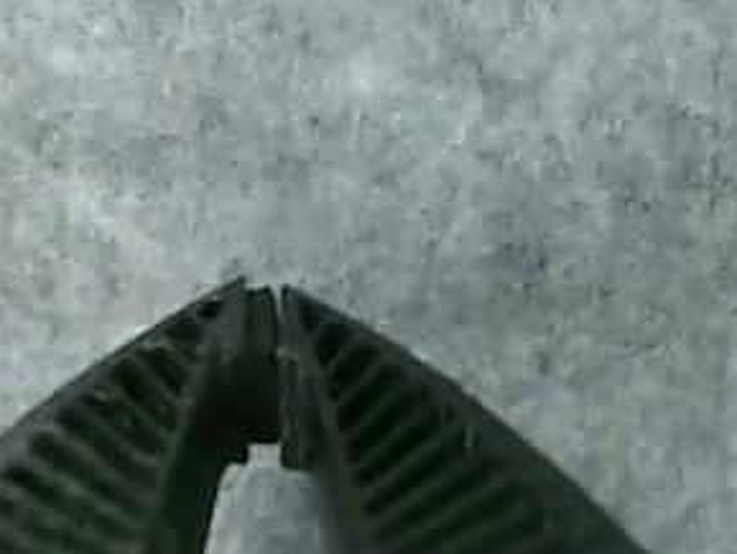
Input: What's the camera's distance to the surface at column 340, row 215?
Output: 13.9 centimetres
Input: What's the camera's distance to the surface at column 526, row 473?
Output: 10.0 centimetres
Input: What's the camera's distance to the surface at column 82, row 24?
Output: 13.5 centimetres
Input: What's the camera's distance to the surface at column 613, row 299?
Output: 14.1 centimetres
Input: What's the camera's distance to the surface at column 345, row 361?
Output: 11.6 centimetres
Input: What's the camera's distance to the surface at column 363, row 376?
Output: 11.3 centimetres
